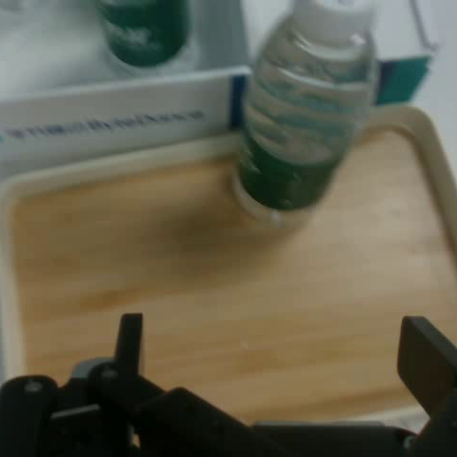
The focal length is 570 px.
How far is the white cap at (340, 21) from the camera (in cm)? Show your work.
Real size ~ 3.0 cm
Edges: (294, 21), (373, 21)
Apparent size = 373 - 294 = 79 px
Depth = focal length * real size / apparent size = 570 * 3.0 / 79 = 21.6 cm
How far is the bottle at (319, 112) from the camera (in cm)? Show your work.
Real size ~ 5.8 cm
Edges: (249, 89), (362, 126)
Apparent size = sqrt((362 - 249)**2 + (126 - 89)**2) = 119 px
Depth = focal length * real size / apparent size = 570 * 5.8 / 119 = 27.8 cm
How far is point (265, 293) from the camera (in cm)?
37.0
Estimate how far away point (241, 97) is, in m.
0.359
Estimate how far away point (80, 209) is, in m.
0.396
